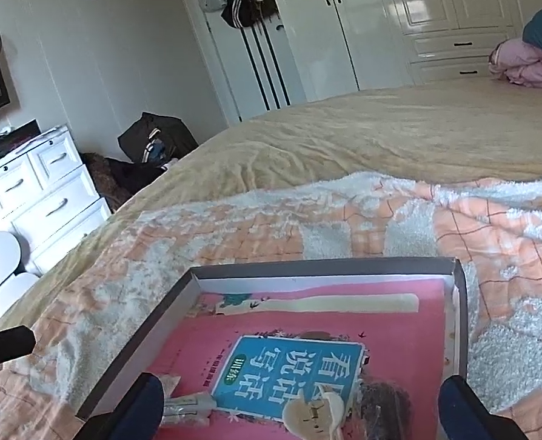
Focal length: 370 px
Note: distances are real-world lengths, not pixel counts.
If I drew a straight line from pixel 259,359 to pixel 436,97, how long would it be? Answer: 1.193 metres
How far is pixel 259,359 from me, looking through this camera? Answer: 0.311 metres
What's the depth of pixel 141,131 in this frame? Answer: 2.311 metres
